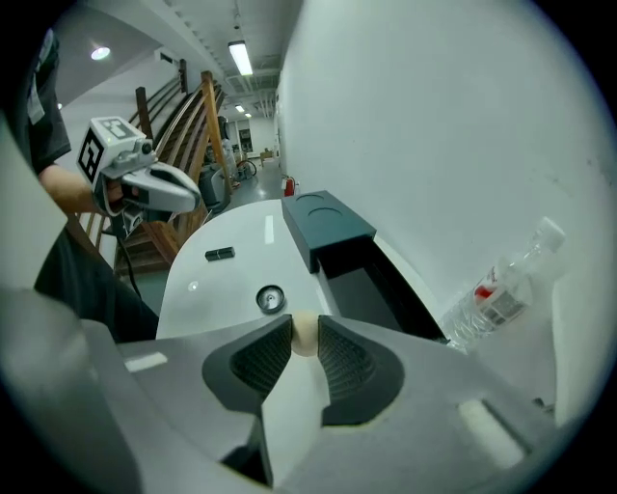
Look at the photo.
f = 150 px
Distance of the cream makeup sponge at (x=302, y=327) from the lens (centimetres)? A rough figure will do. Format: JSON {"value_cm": 11}
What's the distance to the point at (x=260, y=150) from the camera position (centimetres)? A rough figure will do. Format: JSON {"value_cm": 440}
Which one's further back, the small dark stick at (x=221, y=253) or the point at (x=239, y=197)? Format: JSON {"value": "point at (x=239, y=197)"}
